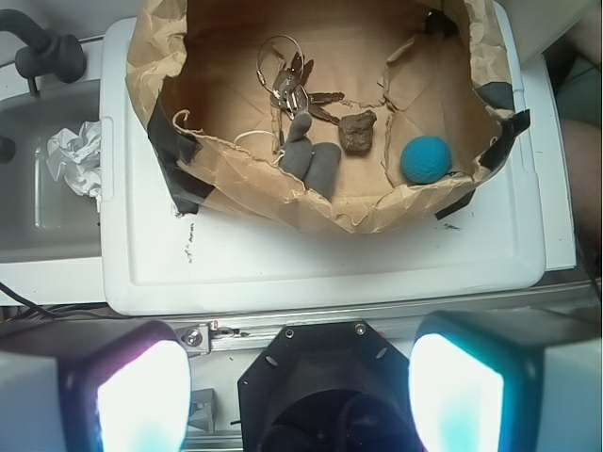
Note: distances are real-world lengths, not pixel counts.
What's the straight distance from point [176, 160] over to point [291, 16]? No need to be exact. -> 202 millimeters
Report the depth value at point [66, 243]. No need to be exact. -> 342 millimeters
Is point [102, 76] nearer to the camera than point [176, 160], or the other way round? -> point [176, 160]
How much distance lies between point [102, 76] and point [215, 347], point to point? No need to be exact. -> 286 millimeters
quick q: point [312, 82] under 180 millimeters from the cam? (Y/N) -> N
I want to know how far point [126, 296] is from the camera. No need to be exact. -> 281 millimeters
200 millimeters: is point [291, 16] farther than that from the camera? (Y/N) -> Y
